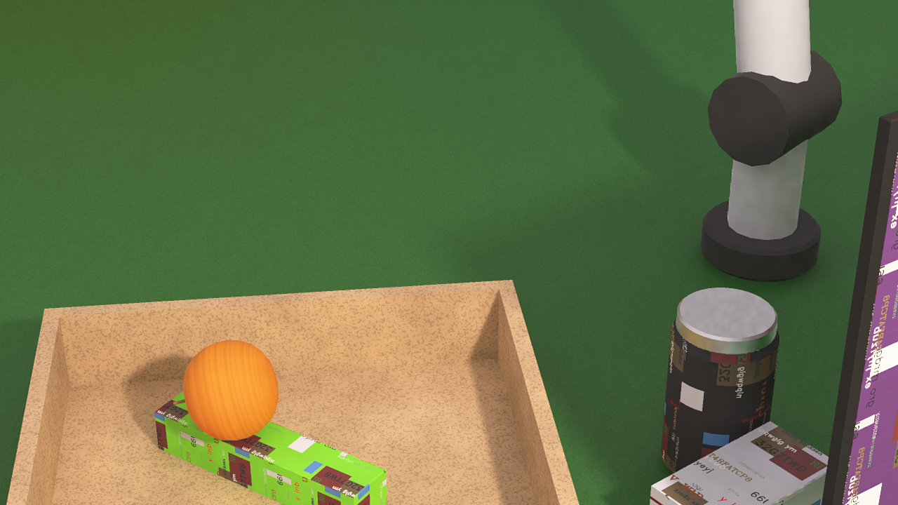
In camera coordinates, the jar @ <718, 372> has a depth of 1.2m.
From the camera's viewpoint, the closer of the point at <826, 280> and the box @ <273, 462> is the box @ <273, 462>.
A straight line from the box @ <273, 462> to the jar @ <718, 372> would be 0.3m long.
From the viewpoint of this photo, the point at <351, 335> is 1.4m away.
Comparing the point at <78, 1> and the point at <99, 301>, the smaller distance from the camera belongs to the point at <99, 301>.
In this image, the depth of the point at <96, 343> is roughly 1.3m.
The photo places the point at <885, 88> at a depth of 1.9m.
